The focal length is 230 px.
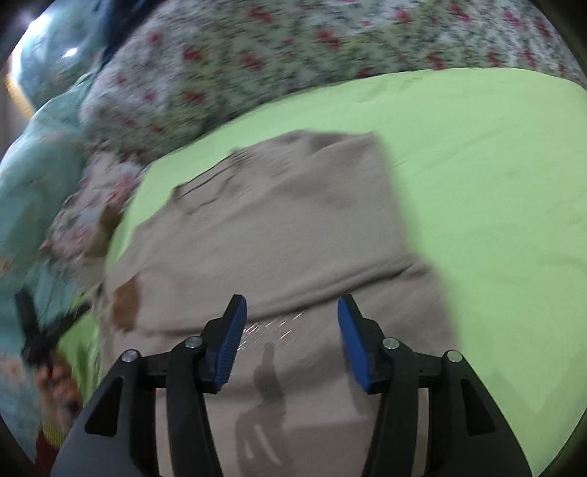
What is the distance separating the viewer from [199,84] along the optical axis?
33.6 centimetres

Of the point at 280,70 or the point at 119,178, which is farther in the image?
the point at 119,178

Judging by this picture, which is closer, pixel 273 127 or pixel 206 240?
pixel 206 240

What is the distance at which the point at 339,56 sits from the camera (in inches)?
11.00

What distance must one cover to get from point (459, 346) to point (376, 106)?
302mm

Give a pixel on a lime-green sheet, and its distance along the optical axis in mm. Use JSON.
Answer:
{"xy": [477, 165], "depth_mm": 158}

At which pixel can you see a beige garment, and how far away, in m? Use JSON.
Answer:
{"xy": [286, 220], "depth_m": 0.225}

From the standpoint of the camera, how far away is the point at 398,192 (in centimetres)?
19.5

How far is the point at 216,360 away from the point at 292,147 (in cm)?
24.7

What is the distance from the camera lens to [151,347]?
0.696 feet

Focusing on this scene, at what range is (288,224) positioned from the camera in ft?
0.726

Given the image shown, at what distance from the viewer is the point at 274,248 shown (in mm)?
213

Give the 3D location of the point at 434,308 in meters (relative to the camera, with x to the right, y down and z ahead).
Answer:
(0.095, 0.043, 0.124)

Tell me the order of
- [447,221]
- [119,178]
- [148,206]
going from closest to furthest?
[447,221] → [148,206] → [119,178]

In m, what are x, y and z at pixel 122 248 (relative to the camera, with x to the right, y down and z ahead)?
(-0.381, 0.010, 0.409)

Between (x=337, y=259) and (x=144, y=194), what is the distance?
48.9 centimetres

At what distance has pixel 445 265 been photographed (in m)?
0.143

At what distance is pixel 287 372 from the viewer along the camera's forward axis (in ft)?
0.492

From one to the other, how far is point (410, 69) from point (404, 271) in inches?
14.53
